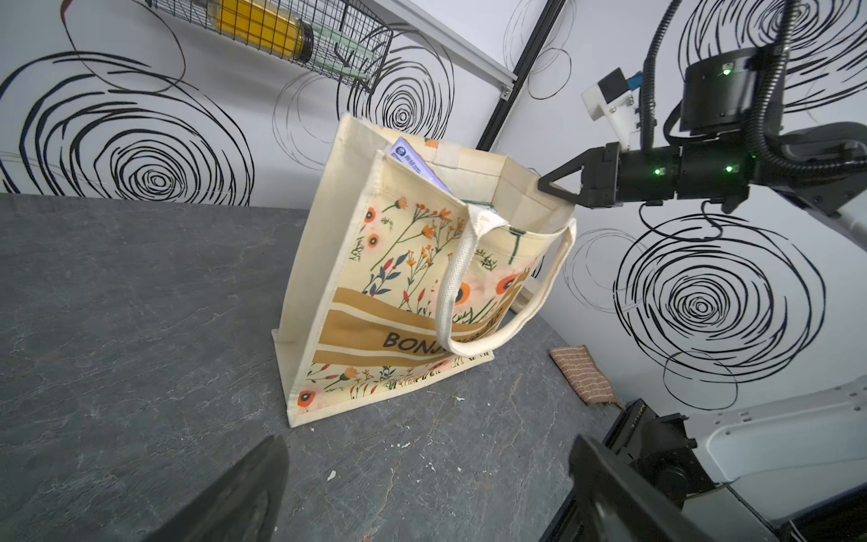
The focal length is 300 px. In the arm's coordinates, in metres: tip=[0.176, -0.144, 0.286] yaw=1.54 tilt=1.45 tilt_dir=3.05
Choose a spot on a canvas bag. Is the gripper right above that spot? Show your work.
Canvas bag: at (404, 254)
Spot straight below the gripper: below the image
Error right in the image: about -0.001 m
Error up in the image: about 0.185 m
Image right, in the arm's axes = (cos(yaw), sin(yaw)) = (cos(1.54), sin(1.54)) = (0.031, 1.000)
Image up, in the arm's axes = (-sin(yaw), cos(yaw)) = (-1.000, 0.031)
Move = error right * image right + error up * image up = -0.001 * (0.031, 1.000) + 0.185 * (-1.000, 0.031) = (-0.185, 0.005) m
Target = tip + move = (0.176, -0.144) + (-0.185, 0.005) = (-0.009, -0.139) m
Length of the move = sqrt((-0.185)^2 + 0.005^2) = 0.185 m
Lined up (within 0.02 m)? 0.185 >= 0.02, so no
